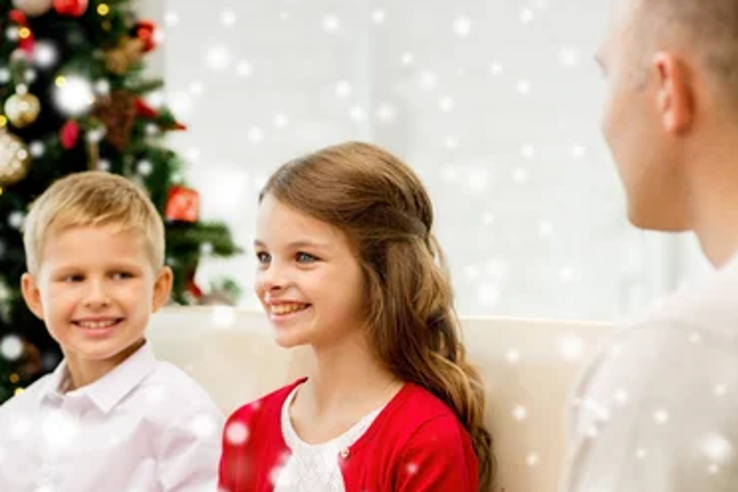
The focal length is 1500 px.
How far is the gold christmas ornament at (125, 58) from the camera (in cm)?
427.7
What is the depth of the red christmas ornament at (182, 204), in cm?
421.1
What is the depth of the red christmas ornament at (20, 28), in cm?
418.8
